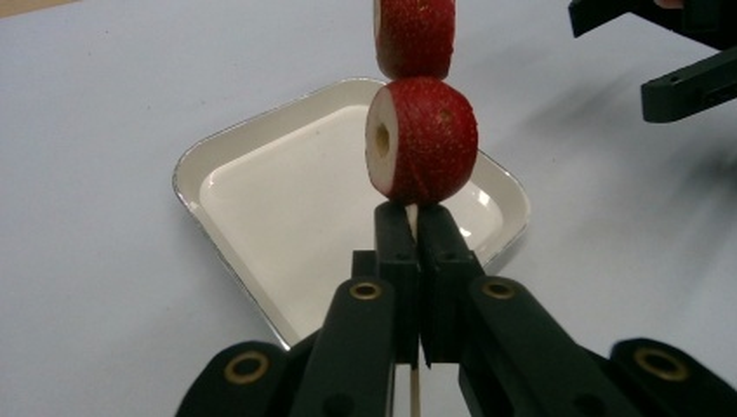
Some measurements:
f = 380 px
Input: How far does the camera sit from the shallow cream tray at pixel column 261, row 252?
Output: Somewhere near 189 mm.
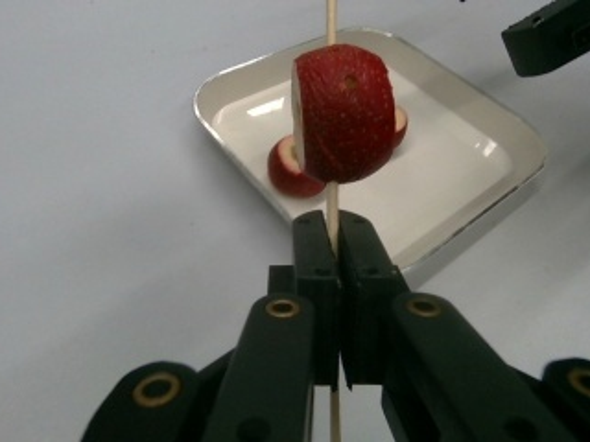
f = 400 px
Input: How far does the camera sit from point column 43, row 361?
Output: Somewhere near 144 mm.
